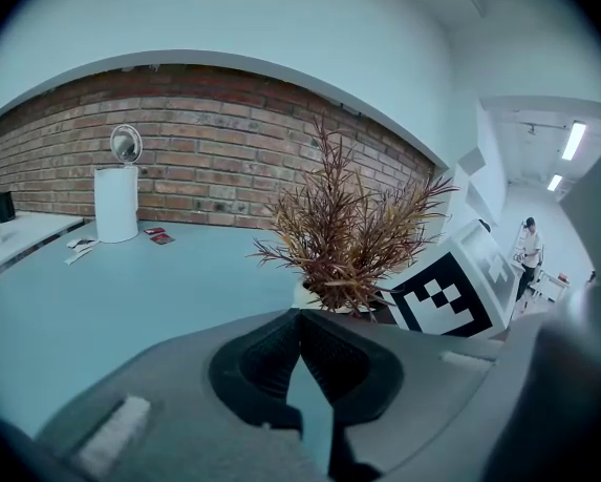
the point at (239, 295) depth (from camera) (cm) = 28
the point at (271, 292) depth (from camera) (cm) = 31
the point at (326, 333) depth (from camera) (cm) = 8
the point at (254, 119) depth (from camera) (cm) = 53
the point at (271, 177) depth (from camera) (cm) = 64
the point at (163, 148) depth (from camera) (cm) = 44
